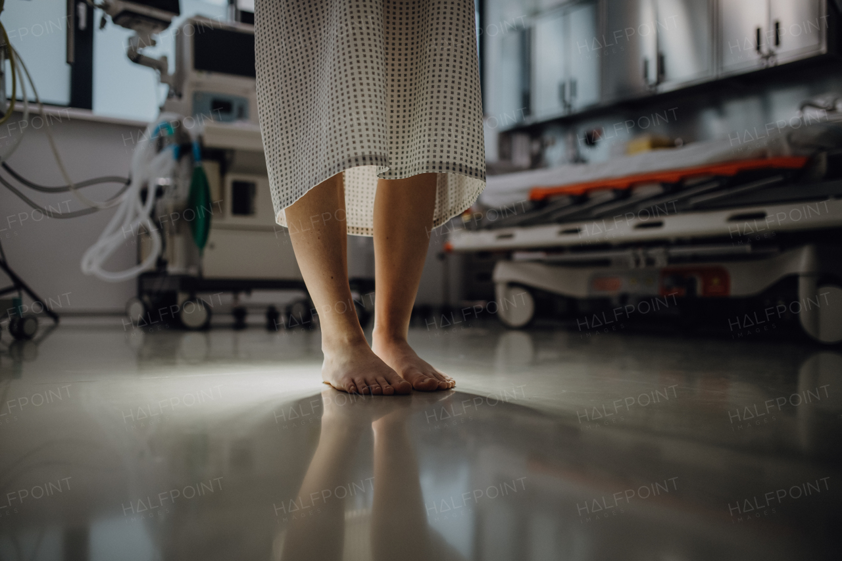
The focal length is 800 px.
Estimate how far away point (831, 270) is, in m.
2.336
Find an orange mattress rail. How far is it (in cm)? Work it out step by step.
Position in the image: (673, 176)
Opposite edges: (529, 194), (806, 158)
Apparent size = sqrt((806 - 529)**2 + (194 - 158)**2) = 279 px
Actual size ~ 94.2 cm
Depth = focal length * actual size / apparent size = 800 * 94.2 / 279 = 270.1 cm
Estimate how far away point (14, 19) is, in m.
3.643
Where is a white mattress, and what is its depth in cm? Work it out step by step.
Position in the image: (618, 170)
Opposite edges: (479, 197), (779, 144)
Apparent size = sqrt((779 - 479)**2 + (197 - 144)**2) = 305 px
Actual size ~ 110.5 cm
Depth = focal length * actual size / apparent size = 800 * 110.5 / 305 = 289.8 cm
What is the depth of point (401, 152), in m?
1.546
